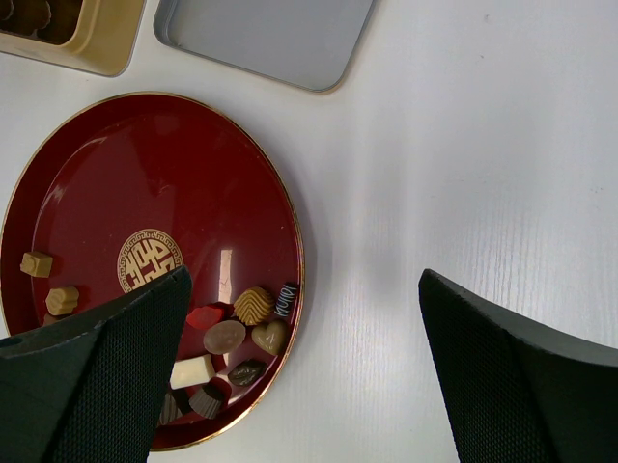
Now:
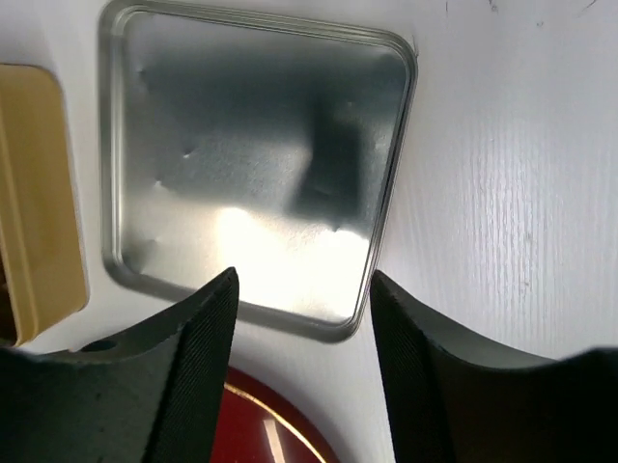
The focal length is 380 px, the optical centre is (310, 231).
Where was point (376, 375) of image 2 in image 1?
[350, 134]
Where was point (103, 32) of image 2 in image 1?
out of view
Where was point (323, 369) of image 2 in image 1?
[306, 128]
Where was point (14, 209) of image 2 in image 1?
out of view
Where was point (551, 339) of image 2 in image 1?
[500, 100]
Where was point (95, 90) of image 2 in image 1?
out of view
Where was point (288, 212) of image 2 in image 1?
out of view
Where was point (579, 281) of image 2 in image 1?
[524, 48]
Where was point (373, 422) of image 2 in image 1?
[339, 185]
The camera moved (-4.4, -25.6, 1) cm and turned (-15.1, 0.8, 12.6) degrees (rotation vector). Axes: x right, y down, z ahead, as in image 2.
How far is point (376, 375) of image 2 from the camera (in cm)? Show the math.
Match in image 1: (350, 134)
Lens distortion: small
With the camera's turn undone = (350, 134) rotated by (15.1, -0.8, -12.6) degrees = (312, 11)
Parallax in y = 11 - 375 = -364 px
Pixels from centre = 11 - 231 = -220 px
Depth = (focal length * move down - pixels from centre * move ahead) / parallax = (380 * (-25.6) - (-220) * 1) / (-364) = (-9728 - (-220)) / (-364) = -9508 / (-364) = 26.1 cm
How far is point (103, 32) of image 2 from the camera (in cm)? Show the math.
Match in image 1: out of view, so can't triangulate
Depth by eye: about 22.6 cm
